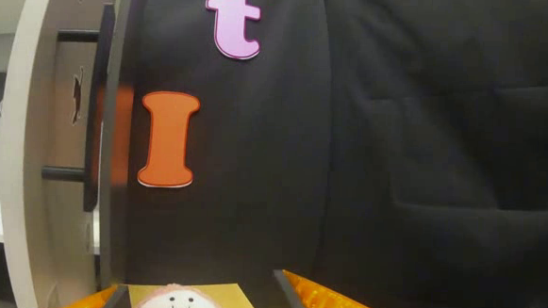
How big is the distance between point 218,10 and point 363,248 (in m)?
1.000

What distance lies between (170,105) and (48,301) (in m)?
0.749

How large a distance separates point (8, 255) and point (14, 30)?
709mm

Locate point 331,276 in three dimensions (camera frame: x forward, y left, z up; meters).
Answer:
(0.990, -0.230, -0.486)

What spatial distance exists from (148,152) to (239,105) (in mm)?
319

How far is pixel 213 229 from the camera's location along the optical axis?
878mm

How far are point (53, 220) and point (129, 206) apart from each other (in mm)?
657

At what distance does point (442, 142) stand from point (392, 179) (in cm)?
20.9

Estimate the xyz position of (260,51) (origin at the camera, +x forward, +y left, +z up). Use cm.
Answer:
(94.8, 2.9, 38.4)

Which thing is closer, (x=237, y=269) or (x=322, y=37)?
(x=237, y=269)

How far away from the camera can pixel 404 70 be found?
2.912 feet

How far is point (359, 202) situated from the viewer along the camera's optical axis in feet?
3.185

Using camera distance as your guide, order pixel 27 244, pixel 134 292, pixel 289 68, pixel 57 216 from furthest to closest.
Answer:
pixel 289 68
pixel 134 292
pixel 57 216
pixel 27 244

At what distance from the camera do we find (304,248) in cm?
101.2

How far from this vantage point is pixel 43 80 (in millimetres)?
130

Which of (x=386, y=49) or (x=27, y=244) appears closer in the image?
(x=27, y=244)

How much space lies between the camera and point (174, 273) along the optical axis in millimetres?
823

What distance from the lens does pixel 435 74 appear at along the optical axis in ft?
2.659

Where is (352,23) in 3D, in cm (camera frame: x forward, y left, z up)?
(103.0, -33.0, 55.3)

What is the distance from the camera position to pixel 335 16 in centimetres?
107.7

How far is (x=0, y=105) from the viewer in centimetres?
47.9

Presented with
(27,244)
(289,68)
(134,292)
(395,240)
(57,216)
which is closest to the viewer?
(27,244)

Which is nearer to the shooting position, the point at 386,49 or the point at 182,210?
the point at 182,210
